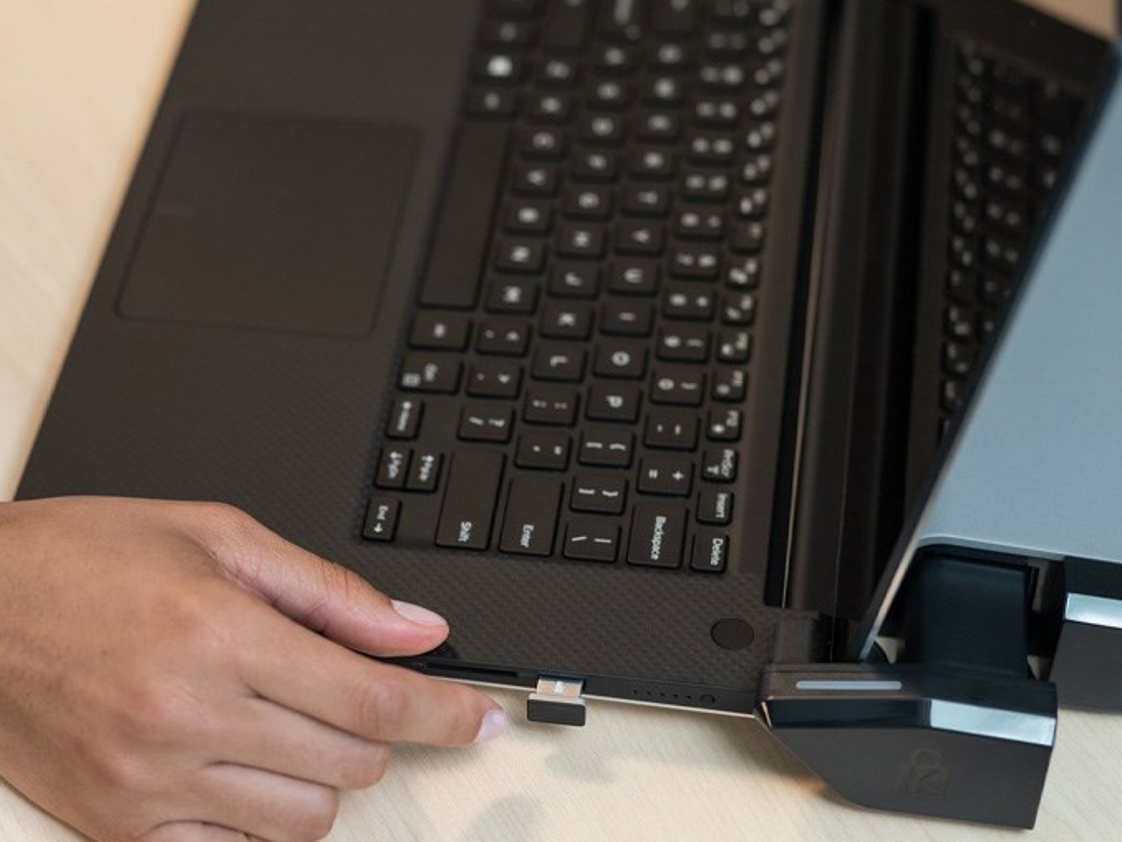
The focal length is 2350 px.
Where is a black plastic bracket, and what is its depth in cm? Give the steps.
Location: (930, 706)
Edge pixels: (801, 758), (1028, 667)
Apparent span = √((1028 − 801)² + (758 − 667)²) = 245 px
True span ≈ 6.7 cm
Depth = focal length × true span ÷ apparent span = 2350 × 6.7 ÷ 245 = 64.3 cm
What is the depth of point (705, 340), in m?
0.758
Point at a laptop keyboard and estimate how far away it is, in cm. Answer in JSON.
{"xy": [590, 284], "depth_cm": 77.7}
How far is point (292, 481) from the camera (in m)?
0.730
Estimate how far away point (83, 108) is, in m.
0.871
